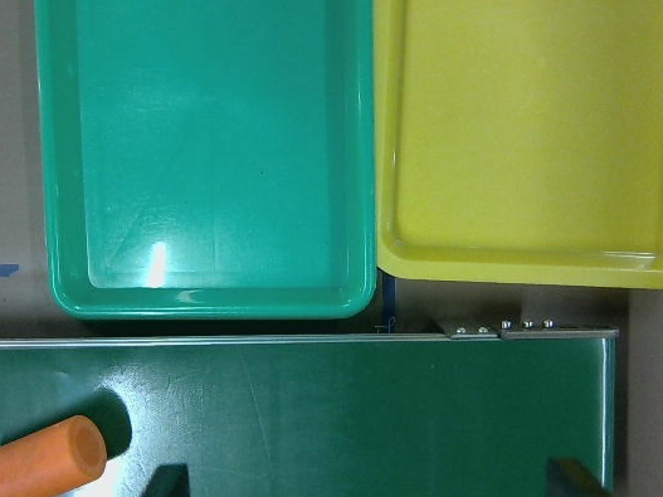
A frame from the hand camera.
(1) depth from camera for the point at <385, 189>
Use centimetres. No need to be exact.
Solution: 44 cm
(2) Is the point at <590, 320> less than 20 cm from the camera? (yes/no)
Solution: No
(3) More than 27 cm between the camera and the point at <448, 54>? (yes/no)
Solution: Yes
(4) Please tell me the depth of the point at <352, 212> as seen from the camera. Use centimetres. No need to be exact.
Solution: 44 cm
(5) Depth of the point at <69, 151> from the viewer? Use centimetres. No need to be exact.
Solution: 45 cm
